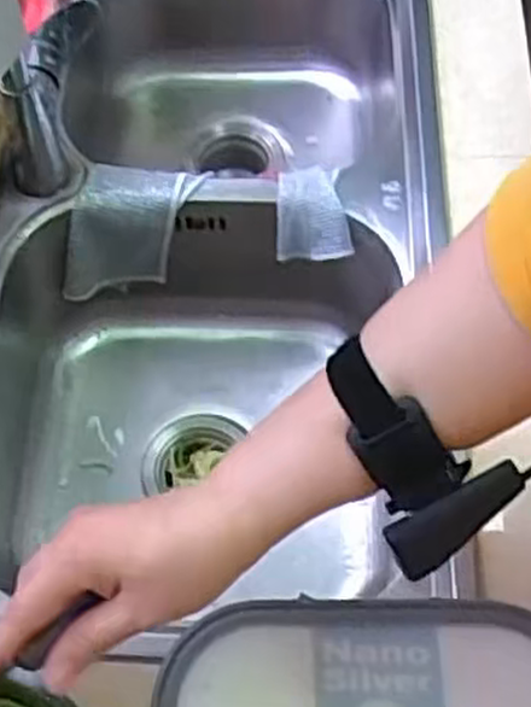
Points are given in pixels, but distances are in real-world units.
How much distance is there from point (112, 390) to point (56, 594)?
44.9 centimetres

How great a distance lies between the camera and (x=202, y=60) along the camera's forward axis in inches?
39.50

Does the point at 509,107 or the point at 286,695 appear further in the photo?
the point at 509,107

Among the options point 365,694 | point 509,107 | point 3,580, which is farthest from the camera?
point 509,107

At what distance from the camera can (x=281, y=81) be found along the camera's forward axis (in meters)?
1.014

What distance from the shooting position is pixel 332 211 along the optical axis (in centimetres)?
78.6

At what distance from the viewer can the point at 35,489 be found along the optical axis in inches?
32.08

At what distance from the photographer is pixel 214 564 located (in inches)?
16.74

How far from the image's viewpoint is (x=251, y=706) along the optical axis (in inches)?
22.22

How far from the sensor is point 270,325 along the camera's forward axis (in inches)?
34.71

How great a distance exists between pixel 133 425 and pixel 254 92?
0.411 metres

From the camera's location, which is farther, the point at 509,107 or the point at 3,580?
the point at 509,107

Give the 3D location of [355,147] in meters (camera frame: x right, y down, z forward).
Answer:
(0.097, -0.228, 1.028)

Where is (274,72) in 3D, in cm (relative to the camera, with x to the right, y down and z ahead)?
(0.8, -30.9, 101.2)

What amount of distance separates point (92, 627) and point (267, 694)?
0.178 metres

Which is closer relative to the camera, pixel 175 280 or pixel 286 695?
pixel 286 695

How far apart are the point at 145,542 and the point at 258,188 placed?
0.443 meters

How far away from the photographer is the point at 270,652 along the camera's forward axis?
1.886 ft

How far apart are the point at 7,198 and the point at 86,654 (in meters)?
0.452

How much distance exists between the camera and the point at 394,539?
0.429 meters

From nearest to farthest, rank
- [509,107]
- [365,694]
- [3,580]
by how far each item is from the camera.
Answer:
1. [365,694]
2. [3,580]
3. [509,107]

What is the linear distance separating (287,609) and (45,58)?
0.491 metres

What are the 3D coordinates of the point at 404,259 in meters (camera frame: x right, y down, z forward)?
(0.116, -0.079, 0.786)
